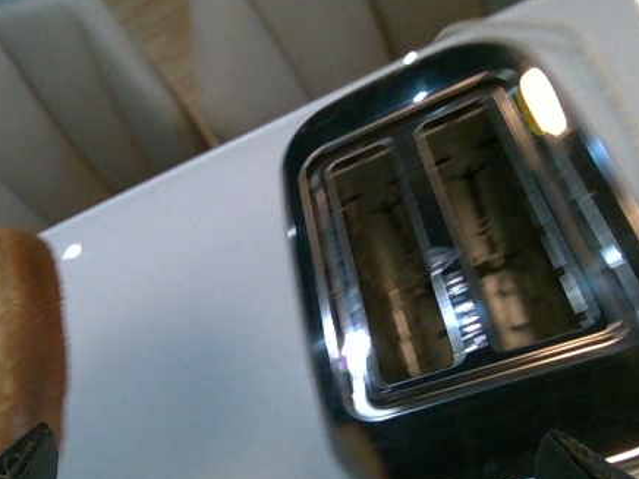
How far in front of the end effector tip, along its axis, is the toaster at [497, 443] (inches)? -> Around 3.6 inches to go.
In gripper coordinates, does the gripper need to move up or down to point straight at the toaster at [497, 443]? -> Shift down.
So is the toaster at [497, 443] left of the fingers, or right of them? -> Hmm, right.
